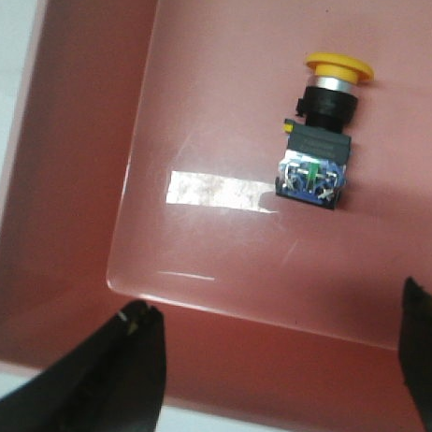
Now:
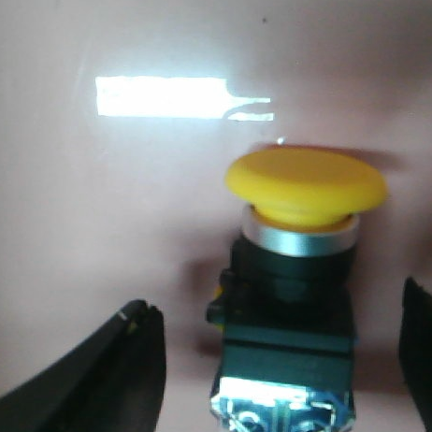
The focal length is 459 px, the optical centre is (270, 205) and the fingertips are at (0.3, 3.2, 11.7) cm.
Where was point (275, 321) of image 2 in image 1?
[316, 126]
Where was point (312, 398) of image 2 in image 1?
[327, 169]
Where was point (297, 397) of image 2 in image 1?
[320, 168]
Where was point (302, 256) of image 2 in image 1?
[334, 90]
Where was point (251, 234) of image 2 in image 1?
[311, 83]
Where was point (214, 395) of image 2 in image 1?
[280, 162]
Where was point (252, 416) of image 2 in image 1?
[297, 177]
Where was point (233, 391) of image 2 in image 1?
[290, 159]
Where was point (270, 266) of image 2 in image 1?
[318, 94]
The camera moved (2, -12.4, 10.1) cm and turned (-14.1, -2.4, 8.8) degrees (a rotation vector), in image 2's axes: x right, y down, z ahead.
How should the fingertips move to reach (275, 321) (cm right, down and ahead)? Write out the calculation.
Same point in image 1: (316, 126)
Lens distortion: small
Corrected for the turn = (316, 126) rotated by (14.1, 2.4, -8.8) degrees = (317, -7)
Shift in y = -7 - 321 = -328 px
Pixels from centre = -7 - 205 = -212 px
Depth = (focal length * move down - pixels from centre * move ahead) / shift = (459 * (-12.4) - (-212) * 10.1) / (-328) = (-5691.6 - (-2141.2)) / (-328) = -3550.4 / (-328) = 10.8 cm
Right of the camera = (x - centre x) * depth / focal length = (275 - 270) * 10.8 / 459 = 0.1 cm
Down from the camera = (y - centre y) * depth / focal length = (321 - 205) * 10.8 / 459 = 2.7 cm
From the fingertips = (right, down, depth) - fingertips = (0.1, 2.7, 10.8) - (0.3, 3.2, 11.7) = (-0.2, -0.5, -0.9) cm
Between the fingers? yes
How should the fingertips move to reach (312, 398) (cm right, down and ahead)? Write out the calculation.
Same point in image 1: (327, 169)
Lens distortion: small
Corrected for the turn = (327, 169) rotated by (14.1, 2.4, -8.8) degrees = (335, 40)
Shift in y = 40 - 398 = -358 px
Pixels from centre = 40 - 205 = -165 px
Depth = (focal length * move down - pixels from centre * move ahead) / shift = (459 * (-12.4) - (-165) * 10.1) / (-358) = (-5691.6 - (-1666.5)) / (-358) = -4025.1 / (-358) = 11.2 cm
Right of the camera = (x - centre x) * depth / focal length = (312 - 270) * 11.2 / 459 = 1.0 cm
Down from the camera = (y - centre y) * depth / focal length = (398 - 205) * 11.2 / 459 = 4.7 cm
From the fingertips = (right, down, depth) - fingertips = (1.0, 4.7, 11.2) - (0.3, 3.2, 11.7) = (0.7, 1.5, -0.5) cm
Between the fingers? maybe
